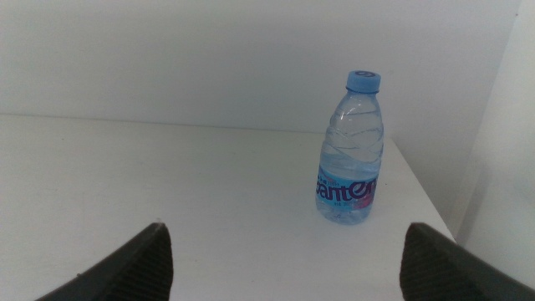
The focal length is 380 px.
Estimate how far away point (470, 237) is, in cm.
62.0
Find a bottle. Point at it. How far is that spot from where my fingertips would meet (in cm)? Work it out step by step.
Where the fingertips would meet: at (288, 250), depth ≈ 11.9 cm
Bottle: at (352, 147), depth ≈ 37.0 cm
Ahead = object depth - fingertip depth = 37.0 - 11.9 = 25.1 cm
Right of the fingertips ≈ 7.6 cm
Down from the fingertips ≈ -3.3 cm
Straight-line distance = √(ahead² + right² + down²) = √(25.1² + 7.6² + (-3.3)²) = 26.4 cm
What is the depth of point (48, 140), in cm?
52.6
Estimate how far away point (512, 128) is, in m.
0.53
